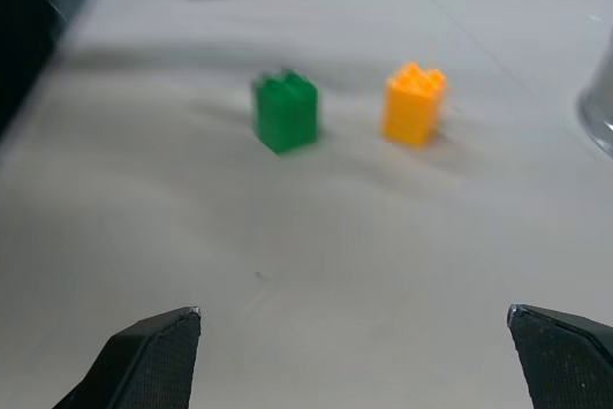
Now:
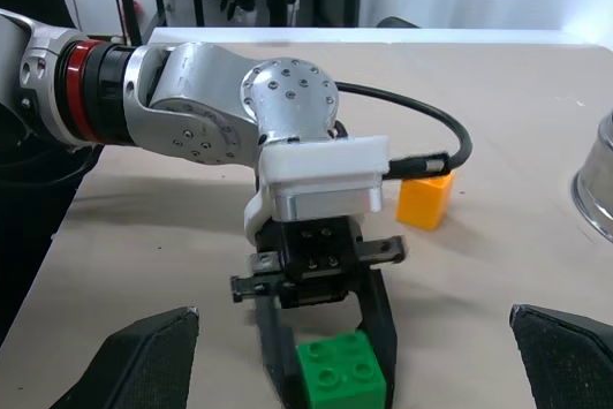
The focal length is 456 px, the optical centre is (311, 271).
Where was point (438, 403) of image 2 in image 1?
[414, 329]
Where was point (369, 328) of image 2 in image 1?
moved
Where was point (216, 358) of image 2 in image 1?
[170, 283]
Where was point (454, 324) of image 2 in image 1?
[438, 246]
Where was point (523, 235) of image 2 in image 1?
[521, 154]
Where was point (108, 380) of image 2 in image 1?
on the gripper
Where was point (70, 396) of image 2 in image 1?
on the gripper
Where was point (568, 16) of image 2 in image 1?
out of view
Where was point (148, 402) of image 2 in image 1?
on the gripper
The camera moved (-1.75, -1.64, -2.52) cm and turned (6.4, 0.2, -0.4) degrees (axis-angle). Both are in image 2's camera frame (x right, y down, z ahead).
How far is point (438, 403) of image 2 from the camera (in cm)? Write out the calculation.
Match in image 1: (414, 329)
Lens distortion: small
Corrected for the turn = (414, 329) rotated by (-6.4, -0.2, 0.4) degrees = (414, 382)
Shift in x = 414 − 438 = -24 px
Pixels from centre = 414 − 311 = 103 px
Depth = (focal length × move right − pixels from centre × move ahead) / shift = (456 × (-1.75) − 103 × (-2.52)) / (-24) = (-798 − (-259.56)) / (-24) = -538.44 / (-24) = 22.4 cm
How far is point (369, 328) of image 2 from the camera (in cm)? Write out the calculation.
Match in image 1: it moved, so can't triangulate
Depth by eye ≈ 21.7 cm
